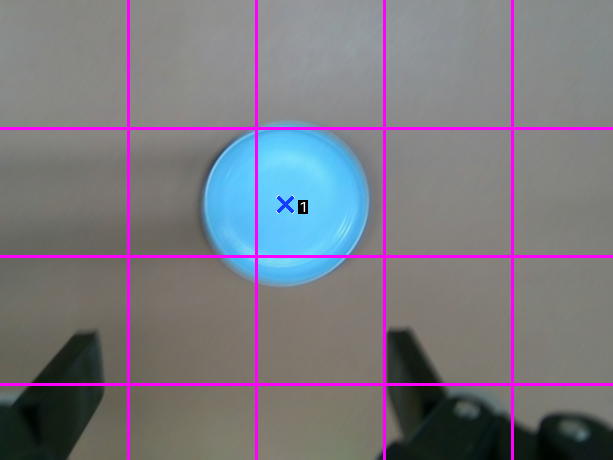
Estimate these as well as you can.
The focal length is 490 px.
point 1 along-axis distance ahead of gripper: 432 millimetres.
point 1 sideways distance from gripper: 26 millimetres right.
